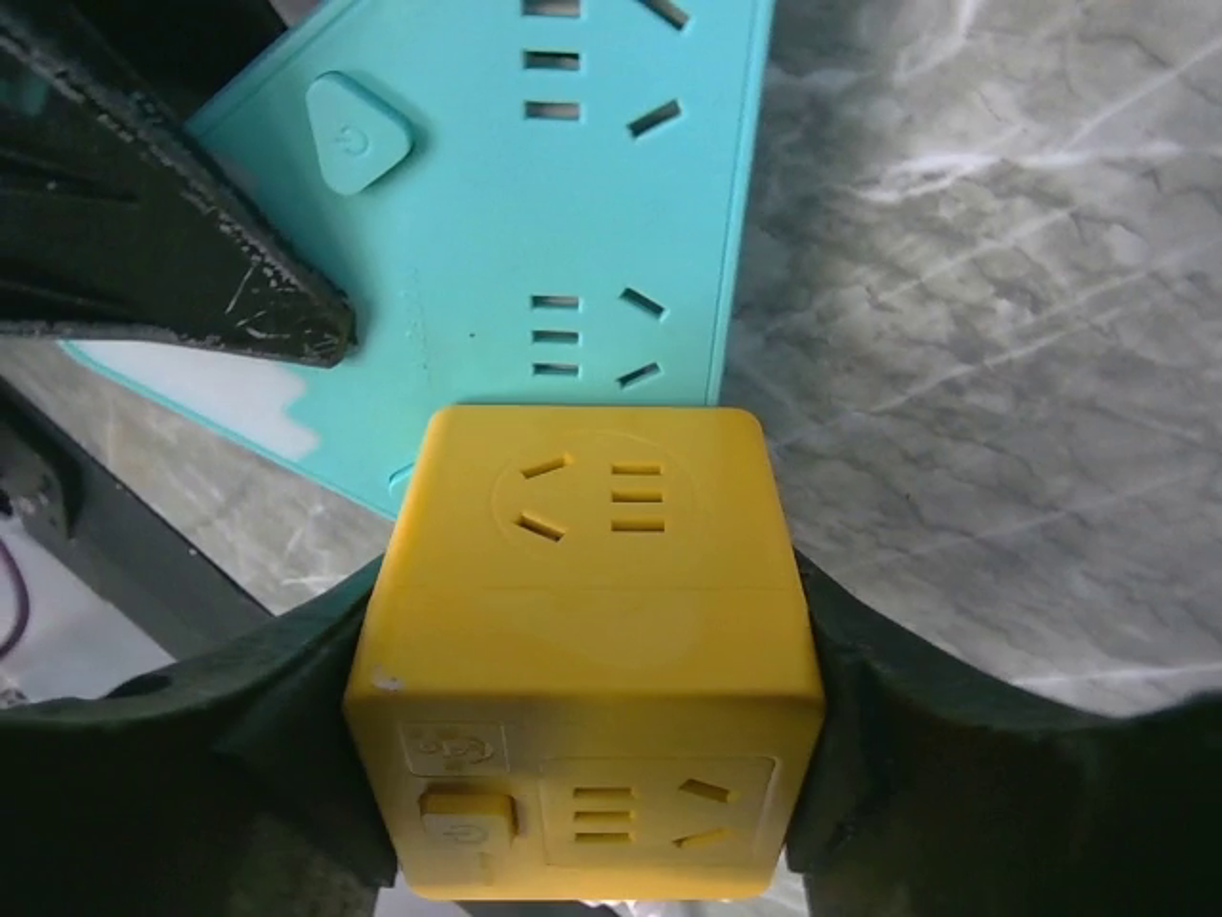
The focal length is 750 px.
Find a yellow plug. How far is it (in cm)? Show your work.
Location: (583, 702)
Opposite edges: (358, 653), (814, 653)
Span in pixels = 814 - 358 = 456 px
Real span ≈ 5.6 cm
Distance from the camera = focal length · real span / span in pixels = 750 · 5.6 / 456 = 9.2 cm
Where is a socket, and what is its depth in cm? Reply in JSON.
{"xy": [510, 172], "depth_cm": 10.6}
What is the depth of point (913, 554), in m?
0.163
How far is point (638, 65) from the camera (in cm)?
9.9
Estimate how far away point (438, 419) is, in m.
0.125
